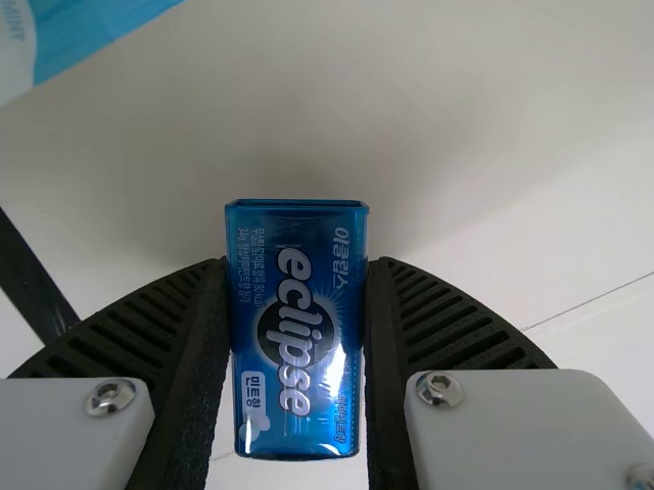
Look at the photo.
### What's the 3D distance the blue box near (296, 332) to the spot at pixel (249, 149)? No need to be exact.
0.07 m

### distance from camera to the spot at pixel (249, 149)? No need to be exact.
0.14 m

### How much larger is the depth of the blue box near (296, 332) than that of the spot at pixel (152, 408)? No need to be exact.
0.04 m

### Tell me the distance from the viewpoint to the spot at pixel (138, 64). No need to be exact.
0.13 m

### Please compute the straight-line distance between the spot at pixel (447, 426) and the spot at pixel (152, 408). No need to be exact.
0.05 m

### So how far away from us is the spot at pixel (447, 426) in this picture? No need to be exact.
0.06 m

